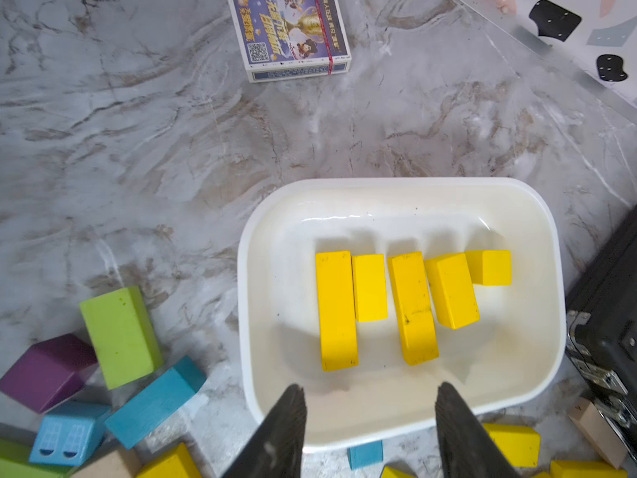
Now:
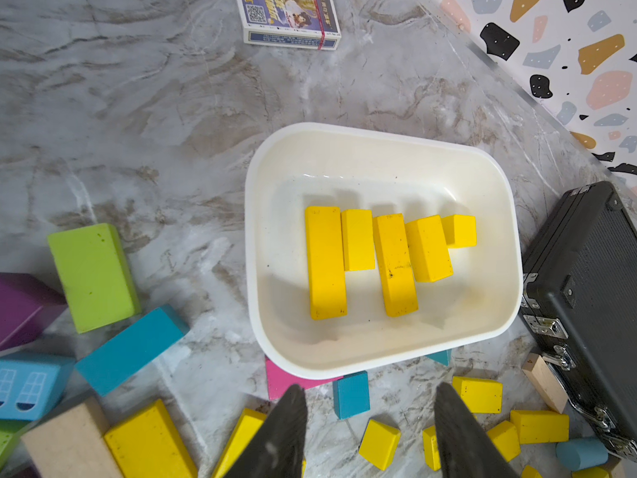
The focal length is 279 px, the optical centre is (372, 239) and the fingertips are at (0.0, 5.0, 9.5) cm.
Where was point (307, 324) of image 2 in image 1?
[317, 373]
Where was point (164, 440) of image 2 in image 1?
out of view
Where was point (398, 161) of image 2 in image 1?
[416, 197]
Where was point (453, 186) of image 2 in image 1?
[486, 213]
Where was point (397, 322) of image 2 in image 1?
[416, 369]
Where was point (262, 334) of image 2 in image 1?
[252, 398]
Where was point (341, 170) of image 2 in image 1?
[353, 210]
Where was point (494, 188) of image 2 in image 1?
[533, 218]
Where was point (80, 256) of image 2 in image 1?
[106, 320]
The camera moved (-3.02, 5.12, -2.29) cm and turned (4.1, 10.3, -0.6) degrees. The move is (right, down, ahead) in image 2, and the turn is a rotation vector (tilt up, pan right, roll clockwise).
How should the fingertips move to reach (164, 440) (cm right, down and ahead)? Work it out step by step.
Same point in image 1: out of view, so can't triangulate
Estimated depth ≈ 18.1 cm
Right of the camera ≈ -13.6 cm
Down from the camera ≈ 12.2 cm
Offset = (right, down, depth) - fingertips = (-13.6, 12.2, 18.1) - (0.0, 5.0, 9.5) = (-13.6, 7.2, 8.6) cm
Between the fingers? no
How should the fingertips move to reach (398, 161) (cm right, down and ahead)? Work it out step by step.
Same point in image 1: (416, 197)
Lens distortion: small
With the camera's turn undone = (416, 197) rotated by (-4.1, -10.3, 0.6) degrees = (366, 218)
Shift in y = 218 - 161 = 57 px
Pixels from centre = 218 - 239 = -21 px
Depth = (focal length × move down - pixels from centre × move ahead) / shift = (279 × 5.12 - (-21) × (-2.29)) / 57 = (1428.48 - 48.09) / 57 = 1380.39 / 57 = 24.2 cm
Right of the camera ≈ 2.3 cm
Down from the camera ≈ -6.4 cm
Offset = (right, down, depth) - fingertips = (2.3, -6.4, 24.2) - (0.0, 5.0, 9.5) = (2.3, -11.4, 14.7) cm
Between the fingers? no
